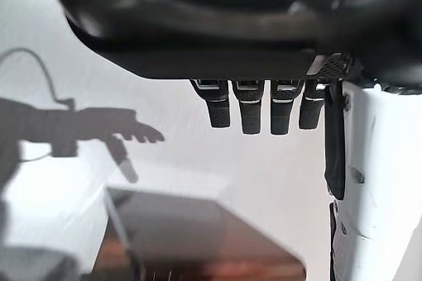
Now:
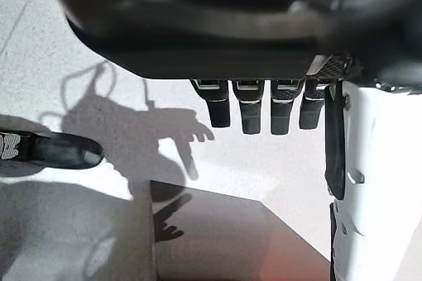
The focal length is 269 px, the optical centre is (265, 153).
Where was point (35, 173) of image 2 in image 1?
out of view
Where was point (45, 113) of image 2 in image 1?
out of view
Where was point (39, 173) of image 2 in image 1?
out of view
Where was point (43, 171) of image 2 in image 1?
out of view
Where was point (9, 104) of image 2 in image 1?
out of view
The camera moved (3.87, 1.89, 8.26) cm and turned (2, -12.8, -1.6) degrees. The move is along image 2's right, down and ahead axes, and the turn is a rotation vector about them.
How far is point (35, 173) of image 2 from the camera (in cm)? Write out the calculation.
Same point in image 1: out of view, so can't triangulate
Estimated depth ~ 53.7 cm
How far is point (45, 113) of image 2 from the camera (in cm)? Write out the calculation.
Same point in image 1: out of view, so can't triangulate
Estimated depth ~ 54.0 cm
